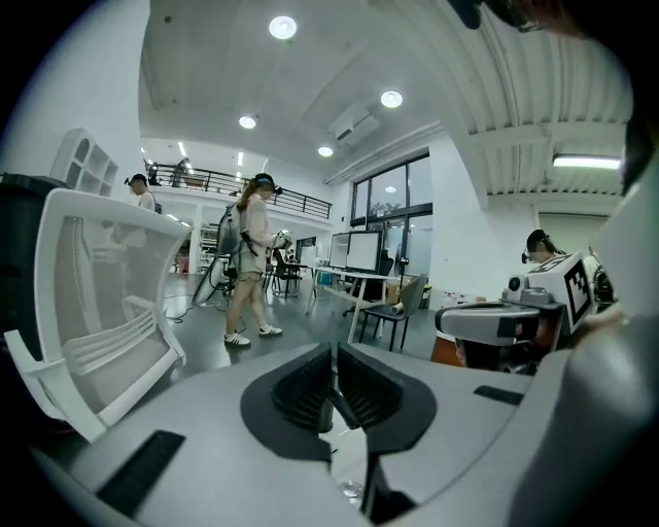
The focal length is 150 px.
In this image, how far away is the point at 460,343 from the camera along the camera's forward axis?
14.3cm

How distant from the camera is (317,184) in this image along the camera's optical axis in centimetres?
659.5

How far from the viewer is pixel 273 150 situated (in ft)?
16.804

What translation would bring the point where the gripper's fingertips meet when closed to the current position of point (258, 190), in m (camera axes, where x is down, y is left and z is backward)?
(-0.715, 0.652, -1.099)

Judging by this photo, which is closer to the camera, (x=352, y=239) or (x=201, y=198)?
(x=352, y=239)

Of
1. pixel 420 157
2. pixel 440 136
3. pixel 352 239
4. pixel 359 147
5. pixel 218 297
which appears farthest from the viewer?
pixel 359 147

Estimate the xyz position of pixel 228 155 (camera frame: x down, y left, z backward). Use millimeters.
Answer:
(-4523, 4273, -4863)

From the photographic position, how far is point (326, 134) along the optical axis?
15.225 feet

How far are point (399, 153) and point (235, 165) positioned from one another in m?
6.324

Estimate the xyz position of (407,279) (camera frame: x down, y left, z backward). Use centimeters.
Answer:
(31.3, -179.3, -355.3)

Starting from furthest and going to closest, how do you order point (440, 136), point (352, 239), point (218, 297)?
point (440, 136) > point (218, 297) > point (352, 239)

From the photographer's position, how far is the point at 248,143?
459.4 centimetres

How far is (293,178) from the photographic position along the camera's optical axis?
6020 mm

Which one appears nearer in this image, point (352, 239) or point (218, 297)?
point (352, 239)

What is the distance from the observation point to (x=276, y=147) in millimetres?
5053

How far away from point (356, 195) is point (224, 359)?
6.652m

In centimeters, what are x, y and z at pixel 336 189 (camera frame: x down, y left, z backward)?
(-354.4, -15.1, -676.6)

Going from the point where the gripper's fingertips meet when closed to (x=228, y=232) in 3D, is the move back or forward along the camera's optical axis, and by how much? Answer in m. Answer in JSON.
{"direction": "forward", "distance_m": 0.916}

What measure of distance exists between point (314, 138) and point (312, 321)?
6.237 meters

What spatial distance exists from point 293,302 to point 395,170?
17.254 ft

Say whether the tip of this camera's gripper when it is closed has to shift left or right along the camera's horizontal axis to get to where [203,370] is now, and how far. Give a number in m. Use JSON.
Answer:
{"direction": "left", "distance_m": 0.942}

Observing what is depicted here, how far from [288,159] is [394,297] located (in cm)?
650.1

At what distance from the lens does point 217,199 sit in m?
4.268

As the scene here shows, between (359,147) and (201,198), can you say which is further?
(359,147)

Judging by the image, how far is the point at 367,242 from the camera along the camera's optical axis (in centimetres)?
162.5

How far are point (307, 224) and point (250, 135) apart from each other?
4.141 meters

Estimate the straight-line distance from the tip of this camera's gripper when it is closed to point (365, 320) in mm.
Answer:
1506
